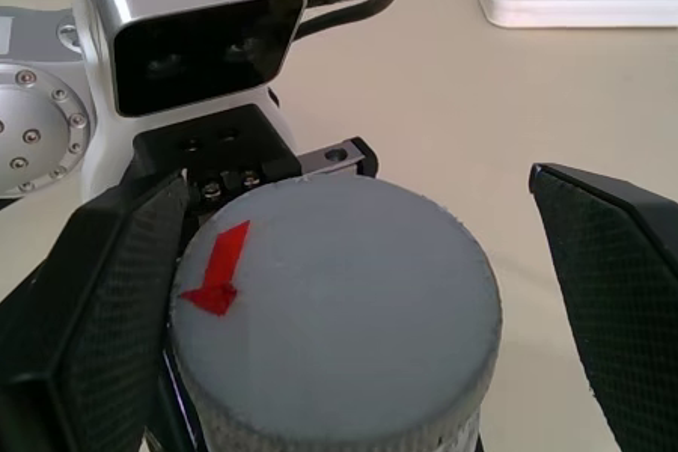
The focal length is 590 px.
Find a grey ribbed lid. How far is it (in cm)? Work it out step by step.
Location: (350, 356)
Edge pixels: (172, 325), (500, 325)
Apparent size = 500 - 172 = 328 px
Physical size ≈ 4.4 cm
Distance from the camera = focal length × physical size / apparent size = 590 × 4.4 / 328 = 7.9 cm
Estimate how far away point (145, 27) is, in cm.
10.9
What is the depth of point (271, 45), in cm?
13.5
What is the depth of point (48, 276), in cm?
6.6
